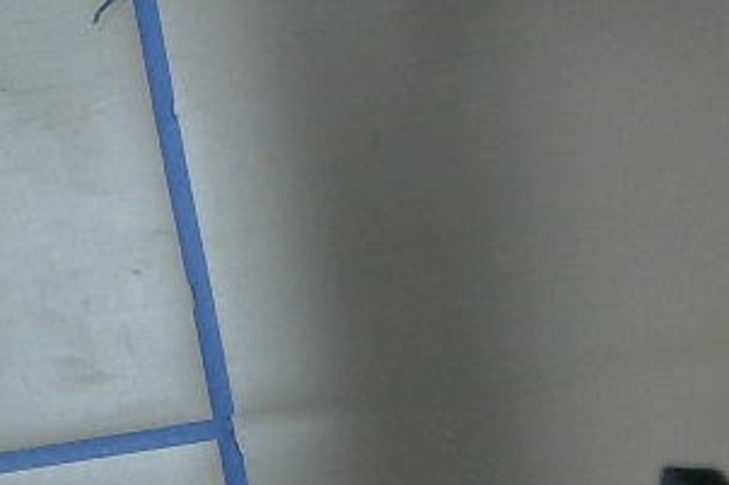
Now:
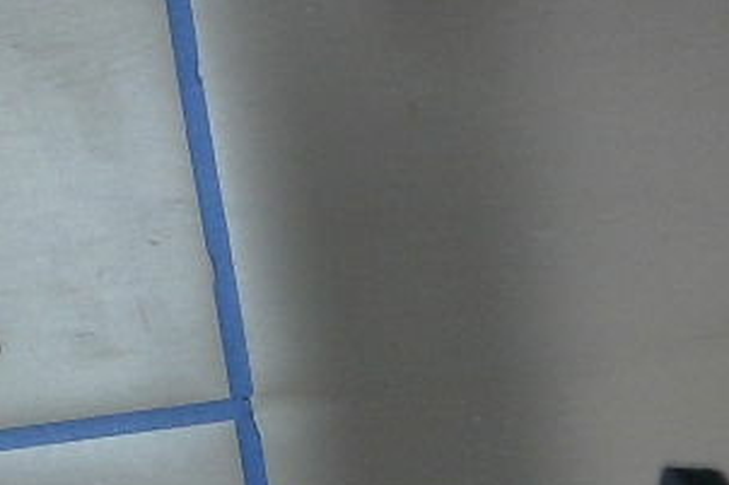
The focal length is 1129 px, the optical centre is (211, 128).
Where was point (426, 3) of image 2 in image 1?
[384, 41]
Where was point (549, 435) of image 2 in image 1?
[517, 449]
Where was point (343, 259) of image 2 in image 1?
[316, 284]
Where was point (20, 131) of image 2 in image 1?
[8, 170]
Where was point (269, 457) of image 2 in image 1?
[251, 475]
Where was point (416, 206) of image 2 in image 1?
[382, 232]
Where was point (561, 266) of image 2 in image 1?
[522, 287]
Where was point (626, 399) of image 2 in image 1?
[589, 413]
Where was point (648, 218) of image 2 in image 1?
[602, 239]
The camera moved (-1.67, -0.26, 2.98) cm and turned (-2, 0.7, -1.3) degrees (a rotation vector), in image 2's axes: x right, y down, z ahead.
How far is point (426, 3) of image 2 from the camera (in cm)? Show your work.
Match in image 1: (384, 41)
Lens distortion: small
With the camera's turn undone = (384, 41) rotated by (2, -0.7, 1.3) degrees = (373, 5)
Disparity in x = 373 - 426 = -53 px
Pixels from centre = 373 - 211 = 162 px
Depth = (focal length × move right - pixels from centre × move ahead) / disparity = (1129 × (-1.67) - 162 × 2.98) / (-53) = (-1885.43 - 482.76) / (-53) = -2368.19 / (-53) = 44.7 cm
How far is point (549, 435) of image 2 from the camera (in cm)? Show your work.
Match in image 1: (517, 449)
Lens distortion: small
With the camera's turn undone = (517, 449) rotated by (2, -0.7, 1.3) degrees = (493, 412)
Disparity in x = 493 - 549 = -56 px
Pixels from centre = 493 - 211 = 282 px
Depth = (focal length × move right - pixels from centre × move ahead) / disparity = (1129 × (-1.67) - 282 × 2.98) / (-56) = (-1885.43 - 840.36) / (-56) = -2725.79 / (-56) = 48.7 cm
